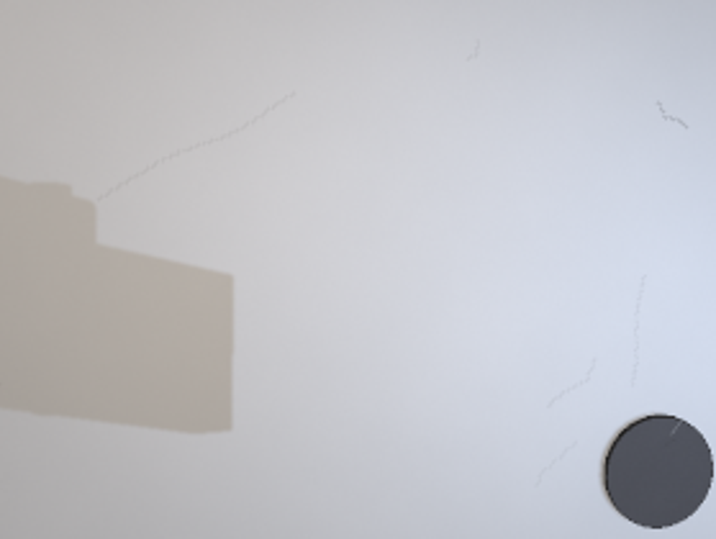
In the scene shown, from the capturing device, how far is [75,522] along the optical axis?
0.239 meters

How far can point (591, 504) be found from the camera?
0.250 meters

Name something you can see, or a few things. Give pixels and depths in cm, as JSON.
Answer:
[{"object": "coin", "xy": [658, 470], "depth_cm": 24.9}]

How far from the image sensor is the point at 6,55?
0.754 feet

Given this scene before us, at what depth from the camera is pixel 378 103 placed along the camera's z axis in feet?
0.779
